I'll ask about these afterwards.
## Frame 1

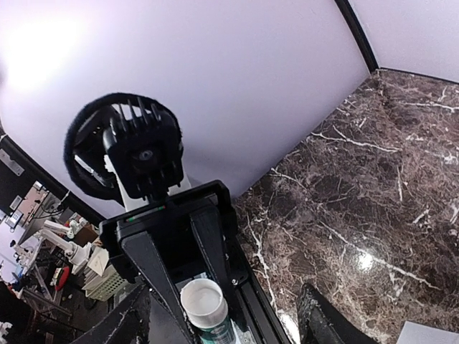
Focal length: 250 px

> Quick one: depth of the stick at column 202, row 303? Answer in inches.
It's about 4.3 in away.
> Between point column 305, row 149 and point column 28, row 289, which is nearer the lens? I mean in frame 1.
It looks like point column 305, row 149 is nearer.
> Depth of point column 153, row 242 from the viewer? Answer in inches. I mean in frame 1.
It's 5.8 in away.
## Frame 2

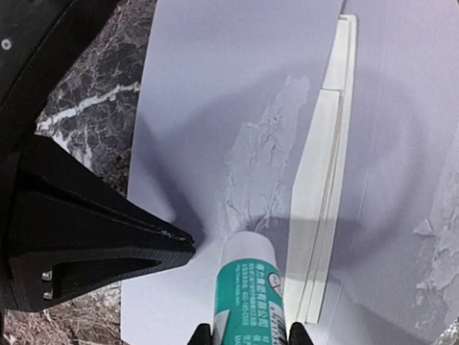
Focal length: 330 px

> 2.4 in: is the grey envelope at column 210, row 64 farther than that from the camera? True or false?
True.
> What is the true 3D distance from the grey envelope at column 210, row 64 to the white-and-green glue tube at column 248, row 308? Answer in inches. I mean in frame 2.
~4.1 in
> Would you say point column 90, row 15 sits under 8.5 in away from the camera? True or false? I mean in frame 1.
False.
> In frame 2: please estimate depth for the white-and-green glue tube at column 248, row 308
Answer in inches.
3.5 in, roughly.
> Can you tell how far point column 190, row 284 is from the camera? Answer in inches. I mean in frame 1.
Maybe 4.6 in.
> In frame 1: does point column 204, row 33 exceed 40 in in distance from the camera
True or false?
False.
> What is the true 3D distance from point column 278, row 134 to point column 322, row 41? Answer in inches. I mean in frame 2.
The distance is about 1.7 in.
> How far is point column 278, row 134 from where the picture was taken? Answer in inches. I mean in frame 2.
5.1 in.
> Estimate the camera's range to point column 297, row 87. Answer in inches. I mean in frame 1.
It's about 26.6 in away.
